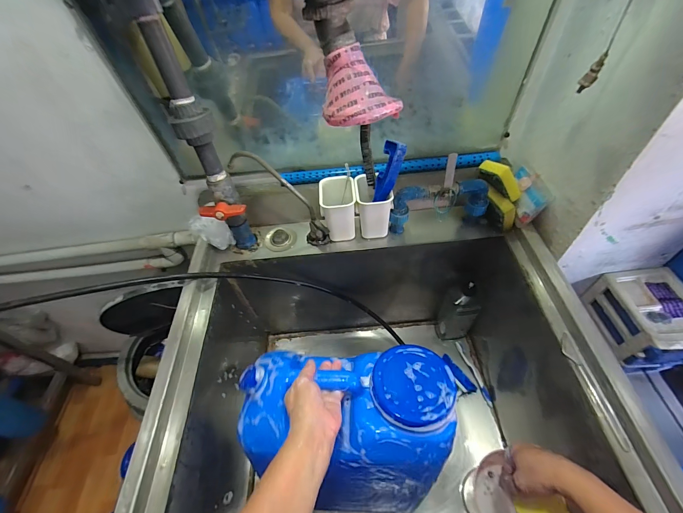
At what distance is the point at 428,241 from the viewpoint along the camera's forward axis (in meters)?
0.720

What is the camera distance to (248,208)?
714 mm

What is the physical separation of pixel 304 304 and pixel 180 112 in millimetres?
720

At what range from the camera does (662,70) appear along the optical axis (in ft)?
1.250

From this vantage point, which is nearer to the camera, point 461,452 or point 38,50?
point 38,50

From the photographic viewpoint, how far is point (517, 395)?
33.82 inches

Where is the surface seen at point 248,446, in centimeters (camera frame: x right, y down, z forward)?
(-13.2, 27.0, 44.3)

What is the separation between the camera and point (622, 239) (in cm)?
57.7

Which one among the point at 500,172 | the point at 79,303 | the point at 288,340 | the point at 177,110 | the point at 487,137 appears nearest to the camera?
the point at 177,110

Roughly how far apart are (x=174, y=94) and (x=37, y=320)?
126.4cm

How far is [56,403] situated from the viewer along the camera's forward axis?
136.2 centimetres

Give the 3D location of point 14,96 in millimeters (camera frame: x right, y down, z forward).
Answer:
(-614, -299, 584)

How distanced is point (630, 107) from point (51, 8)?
86.6cm

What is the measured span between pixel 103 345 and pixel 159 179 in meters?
1.245

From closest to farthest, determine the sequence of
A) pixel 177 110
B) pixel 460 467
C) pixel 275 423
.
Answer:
pixel 275 423 → pixel 177 110 → pixel 460 467

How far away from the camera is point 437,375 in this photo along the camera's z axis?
46.2 cm

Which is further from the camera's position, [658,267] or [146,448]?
[658,267]

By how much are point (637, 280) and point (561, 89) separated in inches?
17.35

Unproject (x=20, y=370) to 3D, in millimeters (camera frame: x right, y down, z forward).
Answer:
(-1296, 460, 1257)

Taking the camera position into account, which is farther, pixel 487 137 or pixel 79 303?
pixel 79 303

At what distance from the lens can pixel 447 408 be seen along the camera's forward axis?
1.400ft

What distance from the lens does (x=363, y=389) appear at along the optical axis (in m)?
0.474

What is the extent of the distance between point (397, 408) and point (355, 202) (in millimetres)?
373
